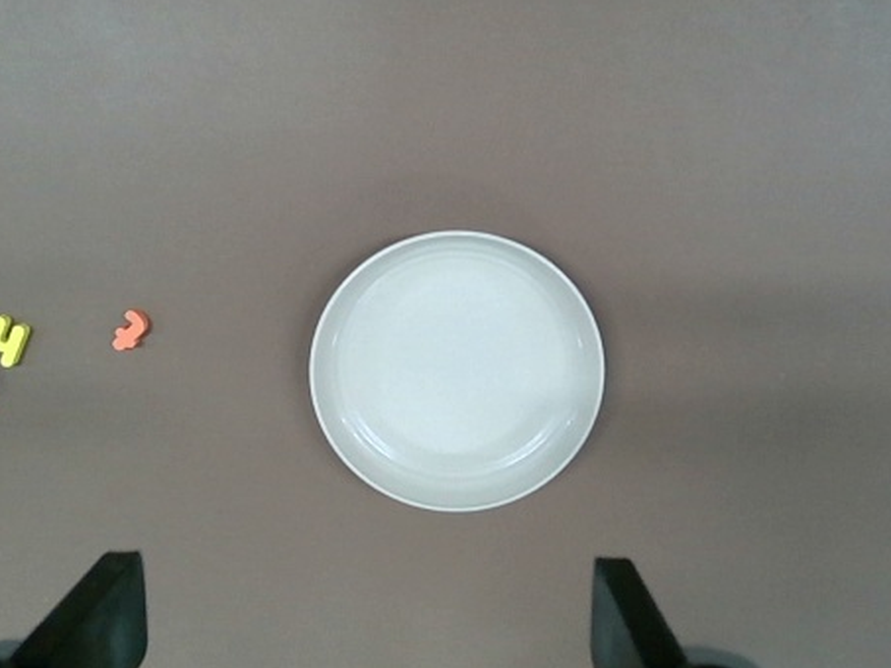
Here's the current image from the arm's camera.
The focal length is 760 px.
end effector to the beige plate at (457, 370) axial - 368 millimetres
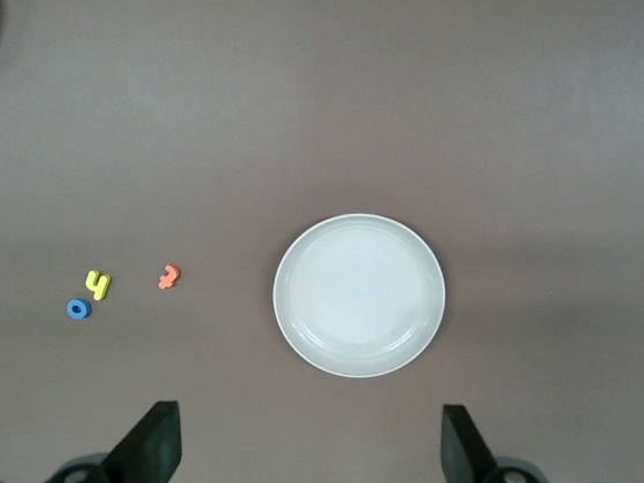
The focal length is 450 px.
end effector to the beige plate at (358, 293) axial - 369 millimetres
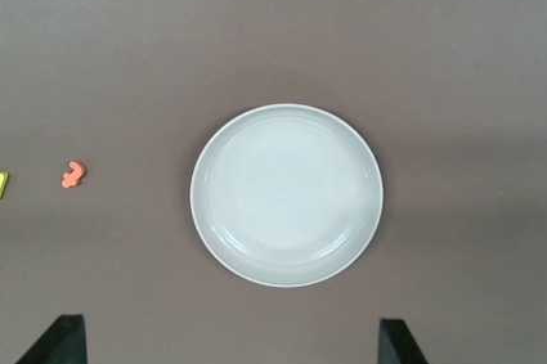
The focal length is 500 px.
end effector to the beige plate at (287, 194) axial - 369 millimetres
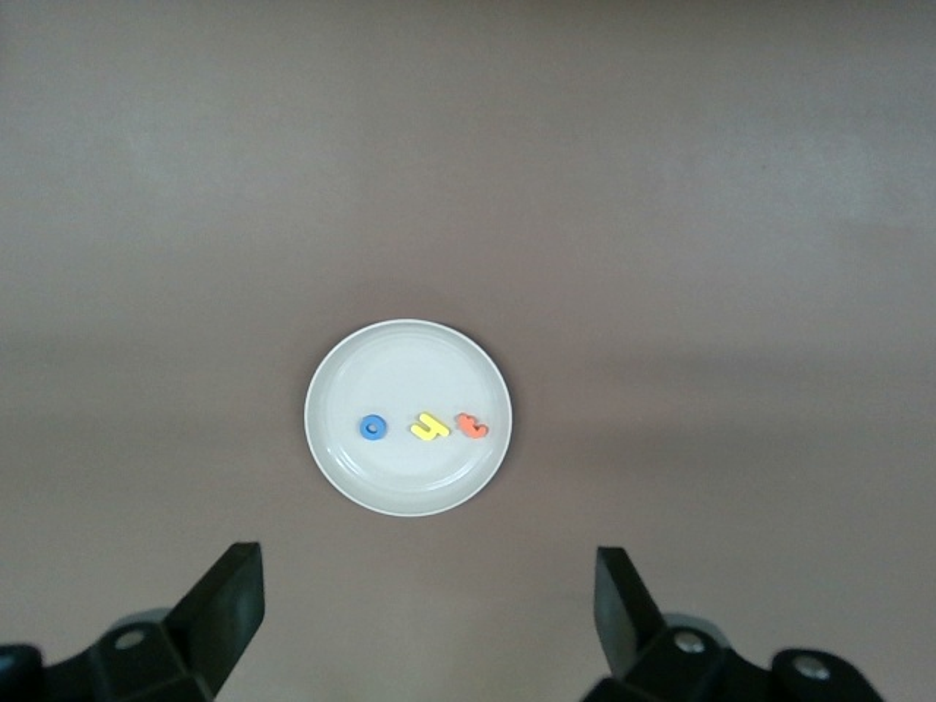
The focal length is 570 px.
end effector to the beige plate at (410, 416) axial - 397 millimetres
